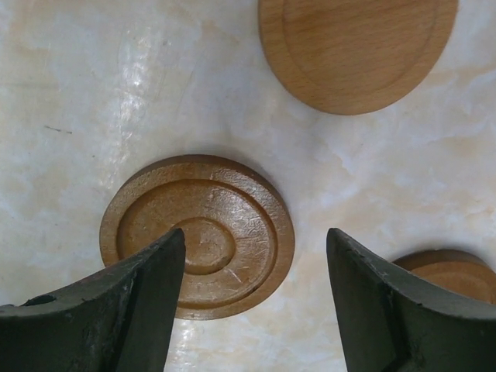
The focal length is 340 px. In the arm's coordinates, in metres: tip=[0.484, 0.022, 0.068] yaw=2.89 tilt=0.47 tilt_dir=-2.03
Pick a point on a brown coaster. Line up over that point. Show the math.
Brown coaster: pixel (197, 193)
Where the gripper would land: (249, 198)
Gap right in the image ~ -0.028 m
Gap up in the image ~ 0.004 m
Image right, in the arm's axes = (cos(yaw), sin(yaw)) = (cos(2.89), sin(2.89)) = (-0.969, 0.249)
Image up, in the arm's axes = (-sin(yaw), cos(yaw)) = (-0.249, -0.969)
Move = gap right * image right + gap up * image up = -0.028 * (-0.969, 0.249) + 0.004 * (-0.249, -0.969) = (0.026, -0.011) m
New position = tip + move = (0.484, 0.022) + (0.026, -0.011) = (0.510, 0.011) m
Length of the move = sqrt(0.026**2 + (-0.011)**2) = 0.028 m
Lined up already (within 0.02 m)? 0.028 >= 0.02, so no
